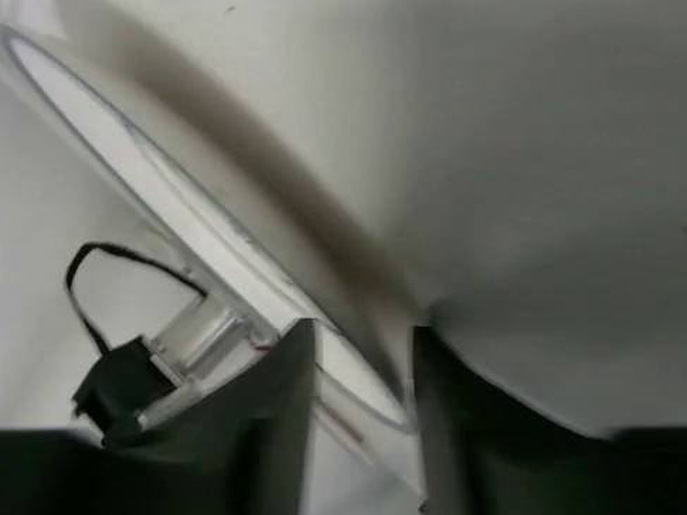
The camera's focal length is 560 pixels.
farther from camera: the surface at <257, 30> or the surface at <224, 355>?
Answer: The surface at <224, 355>.
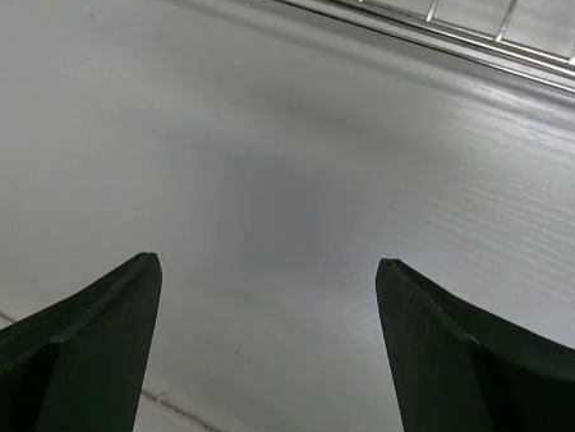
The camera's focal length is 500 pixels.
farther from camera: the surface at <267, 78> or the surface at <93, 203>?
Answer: The surface at <93, 203>.
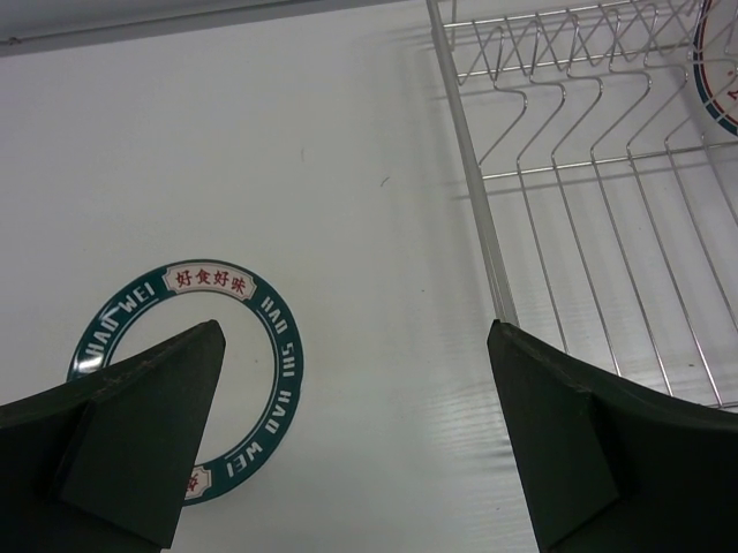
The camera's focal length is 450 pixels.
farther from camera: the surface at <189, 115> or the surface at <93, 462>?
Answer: The surface at <189, 115>.
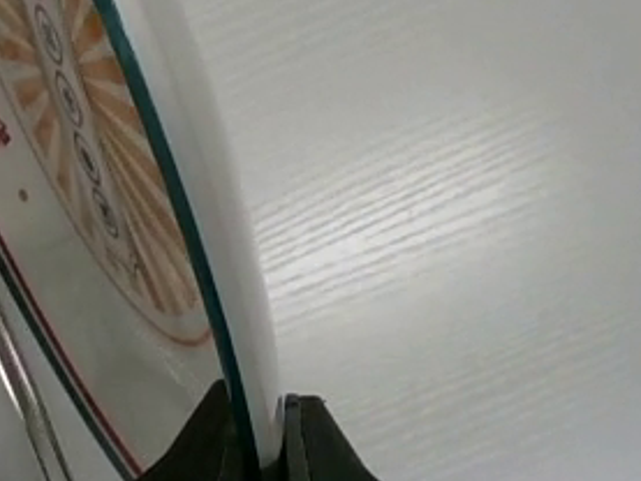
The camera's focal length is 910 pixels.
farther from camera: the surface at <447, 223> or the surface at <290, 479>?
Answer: The surface at <447, 223>.
